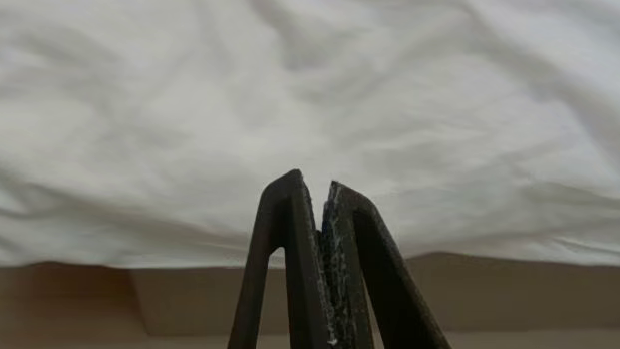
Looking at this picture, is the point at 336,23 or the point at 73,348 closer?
the point at 336,23

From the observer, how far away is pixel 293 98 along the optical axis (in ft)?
1.425

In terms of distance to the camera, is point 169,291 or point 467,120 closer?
point 467,120

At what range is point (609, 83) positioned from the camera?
430 mm

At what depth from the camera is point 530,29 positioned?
0.425 metres

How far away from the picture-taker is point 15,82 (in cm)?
39.3

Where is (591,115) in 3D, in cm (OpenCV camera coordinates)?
(18.1, -3.7, 43.5)

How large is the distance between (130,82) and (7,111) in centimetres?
7.7

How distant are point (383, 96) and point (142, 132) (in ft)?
0.516

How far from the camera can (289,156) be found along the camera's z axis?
430 mm

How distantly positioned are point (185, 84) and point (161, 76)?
1.6 centimetres

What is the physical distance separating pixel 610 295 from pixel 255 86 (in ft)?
2.052

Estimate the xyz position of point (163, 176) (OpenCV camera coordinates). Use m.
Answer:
(-0.092, 0.001, 0.404)

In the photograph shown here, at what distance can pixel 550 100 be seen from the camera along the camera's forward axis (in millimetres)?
433

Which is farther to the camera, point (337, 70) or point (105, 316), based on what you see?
point (105, 316)

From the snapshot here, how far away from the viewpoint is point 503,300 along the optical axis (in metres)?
0.835

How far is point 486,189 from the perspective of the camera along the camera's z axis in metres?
0.442

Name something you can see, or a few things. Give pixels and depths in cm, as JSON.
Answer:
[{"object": "bed", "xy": [533, 289], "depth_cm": 82.1}]
